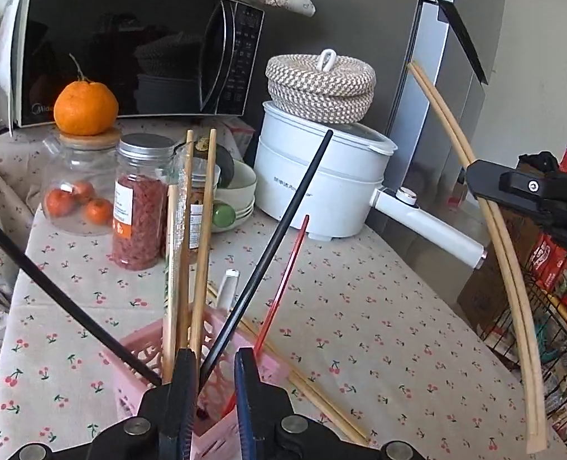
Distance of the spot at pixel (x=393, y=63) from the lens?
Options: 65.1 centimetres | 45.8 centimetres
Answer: 65.1 centimetres
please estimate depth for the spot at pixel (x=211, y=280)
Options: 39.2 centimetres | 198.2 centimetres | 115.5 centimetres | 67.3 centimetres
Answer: 39.2 centimetres
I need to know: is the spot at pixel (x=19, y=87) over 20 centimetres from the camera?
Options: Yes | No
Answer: Yes
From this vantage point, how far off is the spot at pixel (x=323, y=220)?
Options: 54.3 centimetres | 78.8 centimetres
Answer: 54.3 centimetres
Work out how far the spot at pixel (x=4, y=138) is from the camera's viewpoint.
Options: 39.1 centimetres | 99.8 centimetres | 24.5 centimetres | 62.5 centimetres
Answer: 39.1 centimetres
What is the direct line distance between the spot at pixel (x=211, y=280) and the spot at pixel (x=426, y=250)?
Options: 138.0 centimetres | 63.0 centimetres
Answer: 138.0 centimetres
